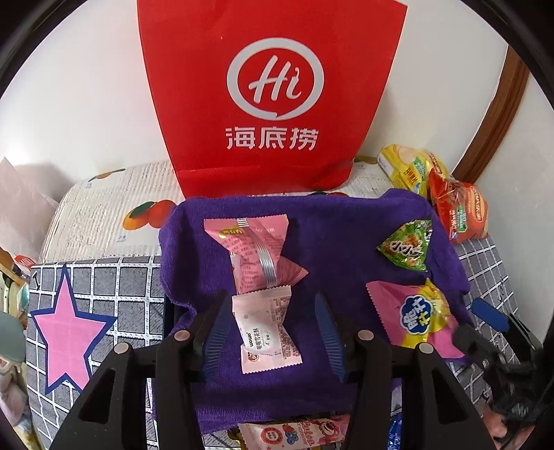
Estimate, in the real 3D scene, the distance from point <177, 308> to point <358, 82>. Use centimetres. Answer in a sentence.
Point <177, 308> and point <358, 82> sit about 26.6 cm from each other.
Is point <358, 82> more than 10 cm from where the picture was taken? (Y/N)
Y
What's the z-distance of point <177, 308> from the camera, in centimetres? Answer in a sentence.
Point <177, 308> lies at roughly 16.6 cm from the camera.
